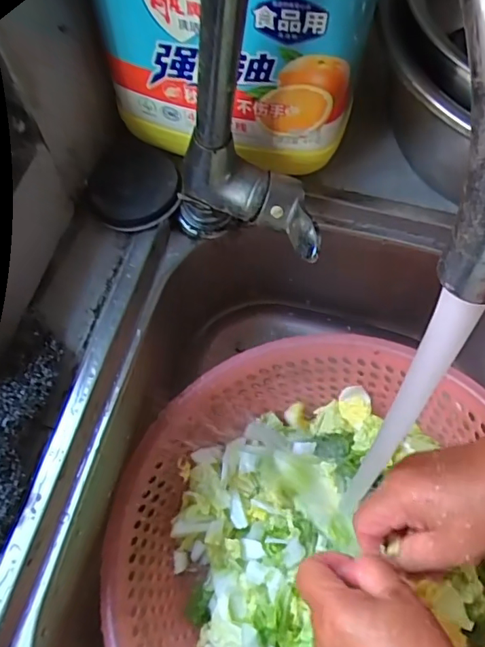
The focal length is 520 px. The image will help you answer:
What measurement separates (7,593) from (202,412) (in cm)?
20.6

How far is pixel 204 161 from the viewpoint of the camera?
1.204 ft

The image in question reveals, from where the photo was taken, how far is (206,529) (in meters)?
0.469

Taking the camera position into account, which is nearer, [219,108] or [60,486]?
[219,108]

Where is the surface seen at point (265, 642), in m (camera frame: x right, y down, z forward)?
(0.019, 0.252, 0.410)

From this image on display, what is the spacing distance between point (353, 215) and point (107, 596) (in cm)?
36.8

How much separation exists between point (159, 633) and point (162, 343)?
24.0 cm

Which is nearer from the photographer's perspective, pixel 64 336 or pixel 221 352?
pixel 64 336

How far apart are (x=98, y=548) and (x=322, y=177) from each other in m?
0.362

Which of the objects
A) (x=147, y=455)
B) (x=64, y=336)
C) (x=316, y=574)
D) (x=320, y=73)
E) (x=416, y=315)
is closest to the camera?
(x=316, y=574)

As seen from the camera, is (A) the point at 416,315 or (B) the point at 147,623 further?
(A) the point at 416,315

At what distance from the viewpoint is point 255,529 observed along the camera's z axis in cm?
47.5

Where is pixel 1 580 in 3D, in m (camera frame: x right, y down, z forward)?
(-0.153, 0.163, 0.330)

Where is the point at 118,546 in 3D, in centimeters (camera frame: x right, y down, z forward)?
(-9.9, 17.9, 41.7)

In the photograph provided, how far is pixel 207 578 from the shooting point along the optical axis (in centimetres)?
47.3

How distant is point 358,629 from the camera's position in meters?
0.283

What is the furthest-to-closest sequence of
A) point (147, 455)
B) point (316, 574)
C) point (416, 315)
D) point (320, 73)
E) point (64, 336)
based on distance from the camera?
point (416, 315)
point (147, 455)
point (64, 336)
point (320, 73)
point (316, 574)

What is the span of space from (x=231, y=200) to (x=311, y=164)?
0.088 metres

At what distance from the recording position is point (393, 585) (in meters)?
0.304

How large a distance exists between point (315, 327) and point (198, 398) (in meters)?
0.176

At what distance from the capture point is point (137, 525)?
1.431ft

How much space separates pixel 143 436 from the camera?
444mm

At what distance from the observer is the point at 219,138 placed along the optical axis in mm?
349
